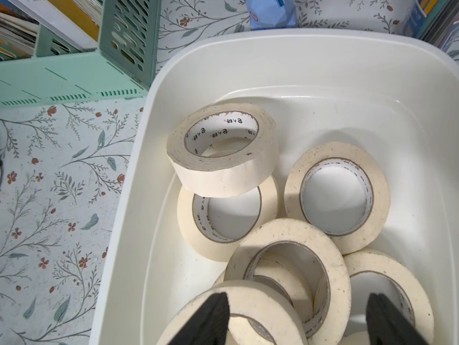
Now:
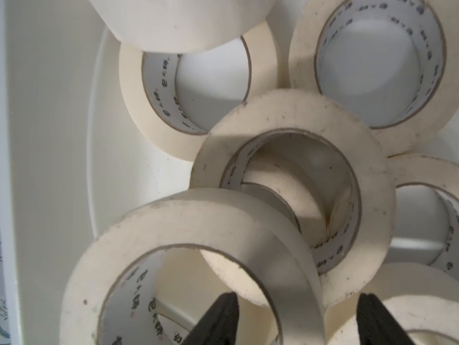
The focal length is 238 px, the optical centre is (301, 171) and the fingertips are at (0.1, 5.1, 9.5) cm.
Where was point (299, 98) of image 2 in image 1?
[291, 223]
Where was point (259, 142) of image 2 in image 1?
[266, 248]
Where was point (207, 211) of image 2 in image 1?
[244, 293]
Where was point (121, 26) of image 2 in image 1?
[193, 186]
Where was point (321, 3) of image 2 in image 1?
[302, 165]
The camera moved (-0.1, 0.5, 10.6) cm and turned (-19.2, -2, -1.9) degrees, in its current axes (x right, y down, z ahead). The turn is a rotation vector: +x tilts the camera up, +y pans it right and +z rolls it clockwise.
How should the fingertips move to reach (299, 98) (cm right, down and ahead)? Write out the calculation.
Match in image 1: (291, 223)
Lens distortion: small, but non-square pixels can throw off triangulation
Depth by eye ≈ 12.7 cm
Right of the camera ≈ -0.1 cm
Down from the camera ≈ -3.7 cm
From the fingertips = (right, down, depth) - fingertips = (-0.1, -3.7, 12.7) - (0.1, 5.1, 9.5) = (-0.2, -8.8, 3.2) cm
Is that point where the fingertips would close? no
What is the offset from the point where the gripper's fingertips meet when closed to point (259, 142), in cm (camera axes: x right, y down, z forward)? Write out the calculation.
Match in image 1: (266, 248)
Lens distortion: small, but non-square pixels can throw off triangulation
Depth by eye ≈ 15.0 cm
Right of the camera = (x - centre x) · depth / focal length = (259 - 301) · 15.0 / 238 = -2.6 cm
Down from the camera = (y - centre y) · depth / focal length = (142 - 171) · 15.0 / 238 = -1.8 cm
From the fingertips = (right, down, depth) - fingertips = (-2.6, -1.8, 15.0) - (0.1, 5.1, 9.5) = (-2.7, -6.9, 5.5) cm
Is that point where the fingertips would close? no
